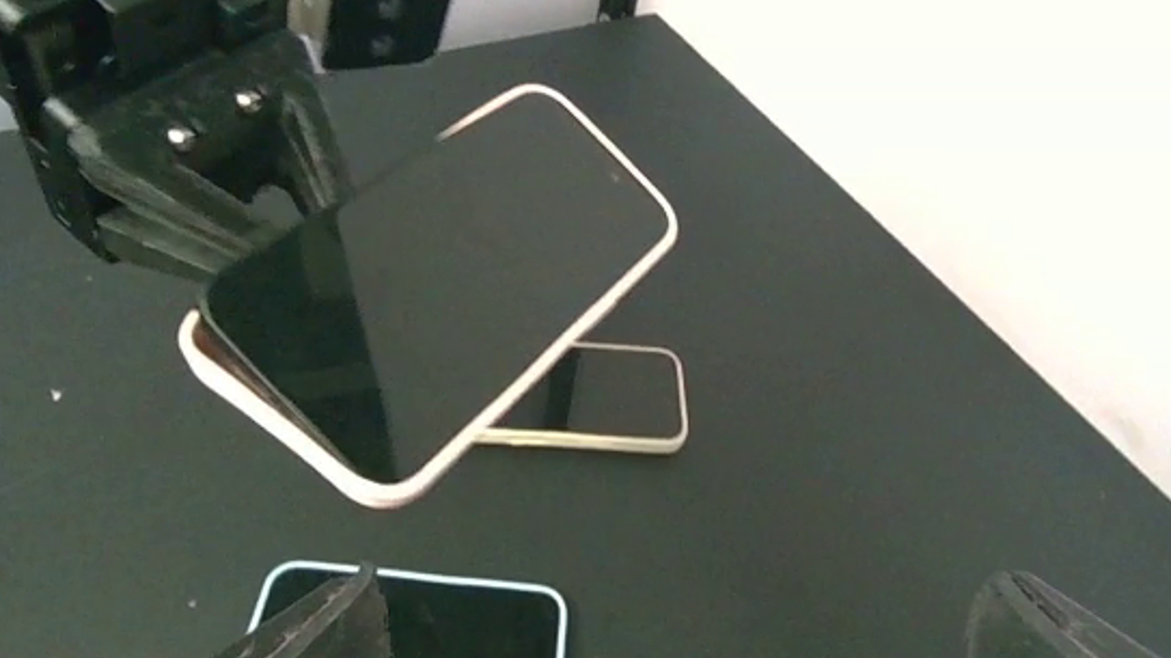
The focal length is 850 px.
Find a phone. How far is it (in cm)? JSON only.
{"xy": [380, 354], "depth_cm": 21.3}
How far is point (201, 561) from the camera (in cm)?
42.7
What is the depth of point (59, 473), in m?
0.44
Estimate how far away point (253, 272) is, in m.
0.21
